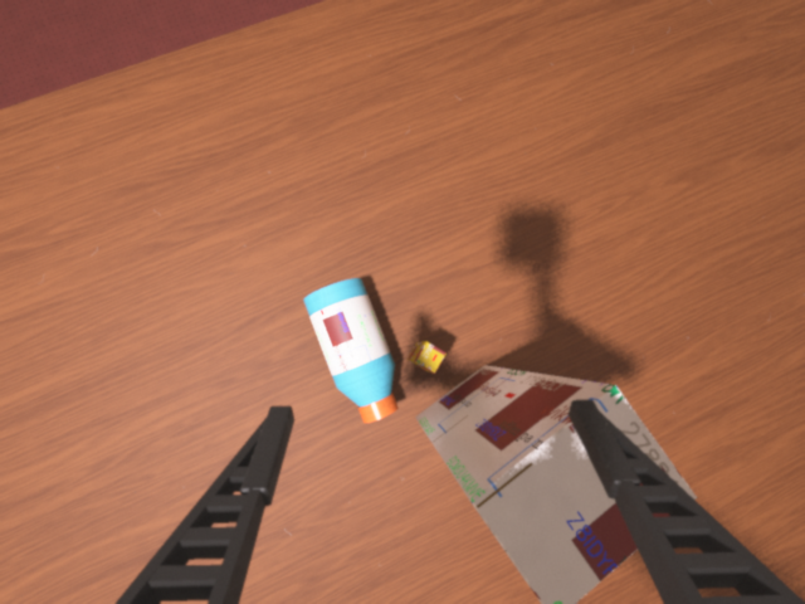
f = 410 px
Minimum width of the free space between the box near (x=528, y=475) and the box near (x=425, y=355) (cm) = 2.9 cm
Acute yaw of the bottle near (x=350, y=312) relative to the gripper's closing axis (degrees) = 69 degrees
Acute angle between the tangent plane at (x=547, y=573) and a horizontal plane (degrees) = 0 degrees
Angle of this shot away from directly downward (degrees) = 8 degrees
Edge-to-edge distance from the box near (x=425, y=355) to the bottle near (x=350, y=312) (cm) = 1.3 cm
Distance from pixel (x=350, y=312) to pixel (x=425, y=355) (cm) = 6.6 cm
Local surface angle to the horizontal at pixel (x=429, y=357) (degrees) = 0 degrees
